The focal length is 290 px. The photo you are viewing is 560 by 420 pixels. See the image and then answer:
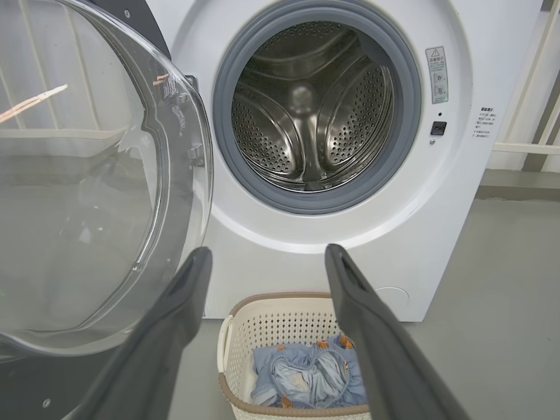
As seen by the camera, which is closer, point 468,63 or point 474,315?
point 468,63

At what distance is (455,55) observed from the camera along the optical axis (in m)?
0.394

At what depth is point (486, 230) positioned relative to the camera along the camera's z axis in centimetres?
101.9

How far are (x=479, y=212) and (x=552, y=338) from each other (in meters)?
0.594

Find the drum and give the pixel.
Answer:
(312, 105)

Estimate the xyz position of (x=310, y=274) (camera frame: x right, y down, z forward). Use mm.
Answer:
(59, 128, 570)

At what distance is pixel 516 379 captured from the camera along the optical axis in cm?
55.1

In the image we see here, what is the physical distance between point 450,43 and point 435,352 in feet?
1.866

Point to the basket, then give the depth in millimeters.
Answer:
[254, 326], 557 millimeters

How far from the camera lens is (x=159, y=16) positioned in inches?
13.74

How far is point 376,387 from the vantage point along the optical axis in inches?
2.70

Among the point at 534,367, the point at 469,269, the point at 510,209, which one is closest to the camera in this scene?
the point at 534,367

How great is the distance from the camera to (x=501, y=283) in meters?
0.786

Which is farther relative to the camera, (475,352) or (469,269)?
(469,269)

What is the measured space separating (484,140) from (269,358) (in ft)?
1.671

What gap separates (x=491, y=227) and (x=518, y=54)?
0.837m

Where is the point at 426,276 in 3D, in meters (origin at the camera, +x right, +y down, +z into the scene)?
(0.291, 0.134, 0.578)

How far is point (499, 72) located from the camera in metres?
0.393

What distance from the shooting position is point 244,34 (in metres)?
0.376
